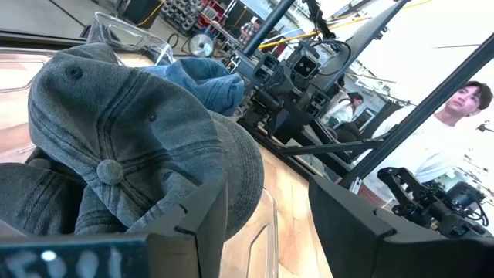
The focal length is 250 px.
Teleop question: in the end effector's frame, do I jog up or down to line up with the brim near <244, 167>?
down
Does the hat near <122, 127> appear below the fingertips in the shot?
no
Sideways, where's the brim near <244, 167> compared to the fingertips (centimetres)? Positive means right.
-1.5
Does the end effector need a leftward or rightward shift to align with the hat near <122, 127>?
left
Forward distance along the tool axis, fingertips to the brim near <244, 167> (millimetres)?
129
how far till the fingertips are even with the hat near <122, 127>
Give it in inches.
3.3
